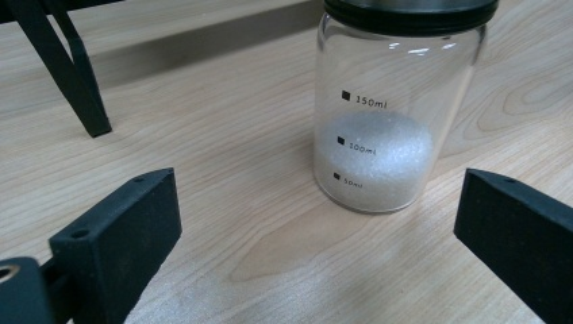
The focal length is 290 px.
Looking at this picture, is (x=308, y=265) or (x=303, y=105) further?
(x=303, y=105)

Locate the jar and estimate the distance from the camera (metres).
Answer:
(395, 107), 0.134 metres

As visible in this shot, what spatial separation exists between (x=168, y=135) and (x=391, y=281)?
196mm

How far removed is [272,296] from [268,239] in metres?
0.033

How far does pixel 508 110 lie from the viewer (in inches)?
9.59

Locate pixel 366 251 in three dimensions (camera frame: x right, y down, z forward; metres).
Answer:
(0.044, 0.049, 0.162)

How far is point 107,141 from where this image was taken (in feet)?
0.781

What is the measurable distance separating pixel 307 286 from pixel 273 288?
0.057 ft

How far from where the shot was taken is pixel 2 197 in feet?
0.641

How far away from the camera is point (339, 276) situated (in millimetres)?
153

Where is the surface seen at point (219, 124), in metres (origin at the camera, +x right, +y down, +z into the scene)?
(-0.057, -0.032, 0.249)

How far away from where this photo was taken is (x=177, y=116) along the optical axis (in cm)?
25.9

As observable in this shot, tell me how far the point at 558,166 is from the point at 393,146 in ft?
0.470

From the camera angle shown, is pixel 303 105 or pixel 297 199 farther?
pixel 303 105

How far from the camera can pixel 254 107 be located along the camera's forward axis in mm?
264

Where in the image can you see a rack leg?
(66, 74)

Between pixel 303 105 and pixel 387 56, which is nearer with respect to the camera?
pixel 387 56

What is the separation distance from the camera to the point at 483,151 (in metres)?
0.211

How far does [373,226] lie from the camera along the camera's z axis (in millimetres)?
173
